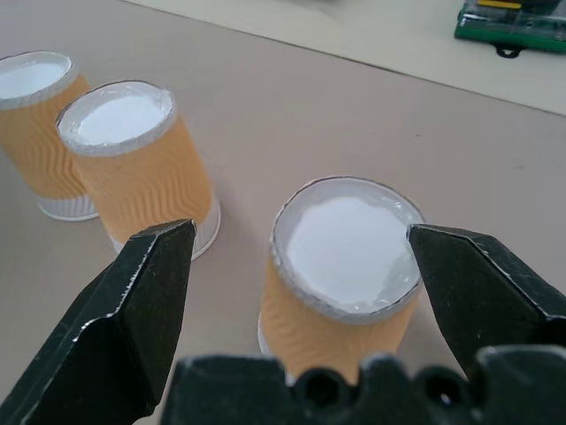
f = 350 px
Prompt: which is deeper the spot at pixel (258, 41) or the spot at pixel (90, 98)
Response: the spot at pixel (258, 41)

Prompt: closer one? the spot at pixel (38, 108) / the spot at pixel (554, 143)
Response: the spot at pixel (38, 108)

Prompt: Would you say the spot at pixel (96, 150) is behind the spot at pixel (306, 361), depth-wise, from the camera's view? True or false?
Response: true

